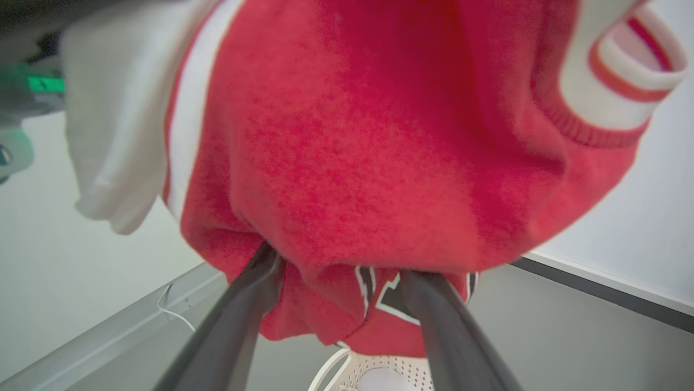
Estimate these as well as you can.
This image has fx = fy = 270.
From where this photo was taken, how far away is the spot at pixel (623, 235)?
(1) 527 millimetres
(2) 352 millimetres
Answer:
1
Say whether the spot at pixel (504, 304) sits closer to the lens than the spot at pixel (605, 368) does.
(1) Yes
(2) No
Answer:
2
What's the z-distance of the spot at pixel (612, 303) from the camera?
(1) 582 millimetres
(2) 318 millimetres
Answer:
1
What's the length of the vector from the spot at pixel (174, 271) to the spot at pixel (623, 235)?
(1) 976 millimetres
(2) 276 millimetres
(3) 519 millimetres
Answer:
1
What distance is the spot at pixel (154, 292) from the camera at?
(1) 573 millimetres
(2) 393 millimetres
Answer:
1
What's the length of the vector from the spot at pixel (605, 368) to the spot at pixel (504, 304)?
(1) 117 millimetres
(2) 63 millimetres
(3) 215 millimetres
Answer:
3
